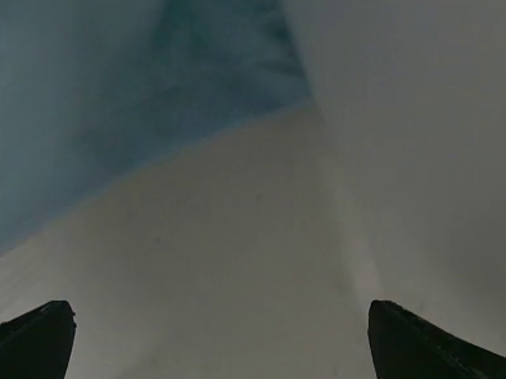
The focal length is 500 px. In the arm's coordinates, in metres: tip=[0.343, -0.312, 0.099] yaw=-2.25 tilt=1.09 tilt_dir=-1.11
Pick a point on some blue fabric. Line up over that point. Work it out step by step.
Blue fabric: pixel (73, 61)
Spot straight below the gripper: (98, 304)
Error right in the picture ≈ -0.014 m
Error up in the picture ≈ 0.102 m
Picture right, in the arm's axes = (cos(yaw), sin(yaw)) = (cos(-2.25), sin(-2.25)) = (-0.628, -0.778)
Picture up, in the arm's axes = (-sin(yaw), cos(yaw)) = (0.778, -0.628)
Move = error right × picture right + error up × picture up = -0.014 × (-0.628, -0.778) + 0.102 × (0.778, -0.628) = (0.088, -0.053) m
Target = tip + move = (0.343, -0.312) + (0.088, -0.053) = (0.431, -0.365) m
Distance to move = √(0.088² + (-0.053)²) = 0.103 m
Lined up already (within 0.02 m)? 0.103 ≥ 0.02, so no
